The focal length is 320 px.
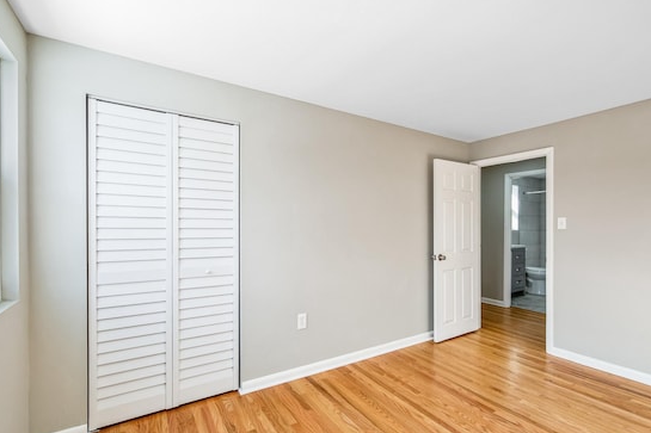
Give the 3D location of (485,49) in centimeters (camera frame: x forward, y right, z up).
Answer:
(188, 94, 99)

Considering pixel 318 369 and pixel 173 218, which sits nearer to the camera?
pixel 173 218

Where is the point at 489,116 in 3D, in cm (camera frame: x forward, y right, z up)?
(302, 155, 95)

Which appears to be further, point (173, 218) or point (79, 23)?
point (173, 218)

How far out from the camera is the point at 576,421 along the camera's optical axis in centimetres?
202

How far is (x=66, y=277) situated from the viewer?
1832 millimetres

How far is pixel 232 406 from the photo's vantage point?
7.23 feet

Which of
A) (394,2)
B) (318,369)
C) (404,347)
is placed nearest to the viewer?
(394,2)

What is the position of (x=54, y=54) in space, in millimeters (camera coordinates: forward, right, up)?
(1824, -1529, 915)

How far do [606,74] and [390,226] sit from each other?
1962 millimetres

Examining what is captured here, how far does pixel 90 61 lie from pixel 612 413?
4.01 m

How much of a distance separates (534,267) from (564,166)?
142 inches

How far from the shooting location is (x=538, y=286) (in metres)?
5.62

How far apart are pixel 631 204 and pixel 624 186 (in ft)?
0.53

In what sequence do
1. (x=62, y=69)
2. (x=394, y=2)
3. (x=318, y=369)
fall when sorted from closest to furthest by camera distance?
(x=394, y=2)
(x=62, y=69)
(x=318, y=369)

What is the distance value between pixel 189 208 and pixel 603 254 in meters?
3.48

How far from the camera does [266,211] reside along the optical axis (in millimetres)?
2497

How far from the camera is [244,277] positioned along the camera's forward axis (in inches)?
94.8

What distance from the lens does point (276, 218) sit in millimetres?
2539

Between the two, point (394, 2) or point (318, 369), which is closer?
point (394, 2)

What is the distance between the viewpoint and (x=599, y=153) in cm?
285

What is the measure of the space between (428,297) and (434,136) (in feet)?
5.95

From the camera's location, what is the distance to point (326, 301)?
2794 mm
